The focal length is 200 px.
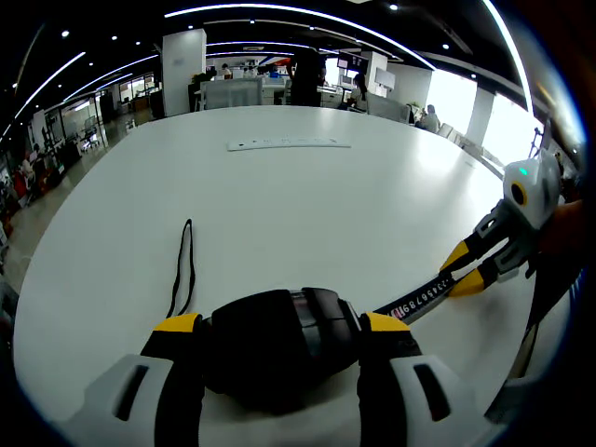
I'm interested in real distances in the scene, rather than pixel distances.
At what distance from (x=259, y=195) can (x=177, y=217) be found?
11.4 centimetres

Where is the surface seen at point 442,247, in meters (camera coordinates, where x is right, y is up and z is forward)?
(0.220, -0.028, 0.218)

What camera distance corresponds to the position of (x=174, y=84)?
10.933 ft

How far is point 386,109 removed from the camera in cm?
119.0

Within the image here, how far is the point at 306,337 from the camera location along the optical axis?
7.1 cm

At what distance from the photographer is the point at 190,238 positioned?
19.2 cm

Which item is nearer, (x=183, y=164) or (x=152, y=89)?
(x=183, y=164)

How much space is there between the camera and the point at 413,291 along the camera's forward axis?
0.540ft

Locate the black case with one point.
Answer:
(284, 345)

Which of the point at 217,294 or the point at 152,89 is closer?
the point at 217,294

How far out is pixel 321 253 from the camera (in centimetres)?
19.9

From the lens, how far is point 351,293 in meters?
0.17

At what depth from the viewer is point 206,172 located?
30.2 centimetres

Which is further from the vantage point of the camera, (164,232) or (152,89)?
(152,89)

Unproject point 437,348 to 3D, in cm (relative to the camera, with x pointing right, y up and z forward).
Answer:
(14.1, -11.6, 12.0)

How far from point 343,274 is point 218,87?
5.406 feet

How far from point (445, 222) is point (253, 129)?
0.50 m

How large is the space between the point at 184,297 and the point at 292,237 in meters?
0.12
